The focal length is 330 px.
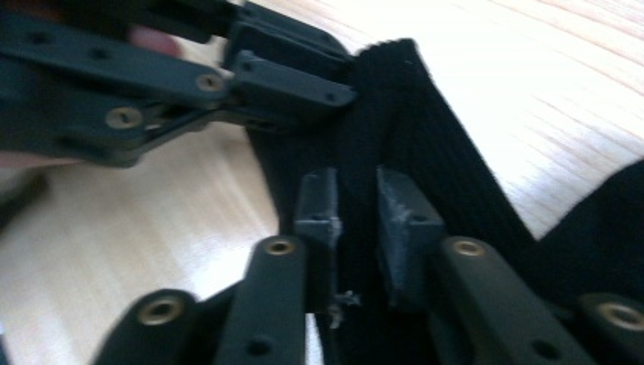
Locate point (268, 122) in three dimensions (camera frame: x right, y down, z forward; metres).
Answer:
(-0.017, -0.020, 0.109)

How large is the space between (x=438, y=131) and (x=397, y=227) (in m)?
0.039

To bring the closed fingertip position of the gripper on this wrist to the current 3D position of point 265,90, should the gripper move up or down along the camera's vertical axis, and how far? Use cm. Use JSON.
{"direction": "up", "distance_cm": 3.5}

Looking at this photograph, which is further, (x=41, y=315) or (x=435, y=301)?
(x=41, y=315)

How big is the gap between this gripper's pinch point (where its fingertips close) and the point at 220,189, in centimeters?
5.5

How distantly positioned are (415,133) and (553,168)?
0.162 feet

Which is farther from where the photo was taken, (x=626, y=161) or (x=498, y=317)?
(x=626, y=161)

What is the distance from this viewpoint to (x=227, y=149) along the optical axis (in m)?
0.141

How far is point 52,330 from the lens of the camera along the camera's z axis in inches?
5.23

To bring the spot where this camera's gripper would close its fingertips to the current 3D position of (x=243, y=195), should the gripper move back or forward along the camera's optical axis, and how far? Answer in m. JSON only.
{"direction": "forward", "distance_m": 0.019}

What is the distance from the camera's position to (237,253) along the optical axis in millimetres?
124

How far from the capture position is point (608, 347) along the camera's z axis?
49mm

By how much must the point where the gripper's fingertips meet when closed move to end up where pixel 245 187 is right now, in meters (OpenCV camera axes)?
(-0.039, -0.006, 0.020)

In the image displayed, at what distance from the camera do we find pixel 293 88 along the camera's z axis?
101 mm

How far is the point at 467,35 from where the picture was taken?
0.131 metres

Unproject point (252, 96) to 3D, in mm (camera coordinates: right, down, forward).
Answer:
(-20, -25, 96)

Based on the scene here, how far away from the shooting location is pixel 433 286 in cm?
6.9

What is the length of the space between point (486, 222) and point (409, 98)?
0.141ft

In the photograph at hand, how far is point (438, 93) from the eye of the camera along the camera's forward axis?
0.345ft

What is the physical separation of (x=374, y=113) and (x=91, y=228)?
132 millimetres

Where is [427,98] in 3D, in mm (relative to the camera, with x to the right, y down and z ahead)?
(33, -27, 103)

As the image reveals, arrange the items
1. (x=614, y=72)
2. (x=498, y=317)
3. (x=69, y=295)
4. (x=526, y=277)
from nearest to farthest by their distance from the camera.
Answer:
1. (x=498, y=317)
2. (x=526, y=277)
3. (x=614, y=72)
4. (x=69, y=295)

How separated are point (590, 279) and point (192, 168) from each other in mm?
140

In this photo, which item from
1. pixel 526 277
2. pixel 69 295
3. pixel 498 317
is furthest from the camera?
pixel 69 295

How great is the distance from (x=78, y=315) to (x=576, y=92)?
0.676 ft

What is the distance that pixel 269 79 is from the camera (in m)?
0.095
